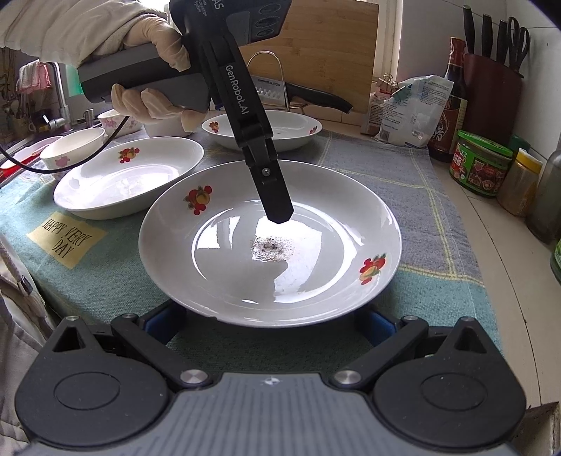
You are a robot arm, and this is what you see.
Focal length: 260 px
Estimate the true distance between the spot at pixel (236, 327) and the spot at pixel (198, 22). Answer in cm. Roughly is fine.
18
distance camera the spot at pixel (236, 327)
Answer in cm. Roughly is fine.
14
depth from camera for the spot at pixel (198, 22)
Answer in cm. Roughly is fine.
11
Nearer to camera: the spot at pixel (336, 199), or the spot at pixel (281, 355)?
spot at pixel (281, 355)
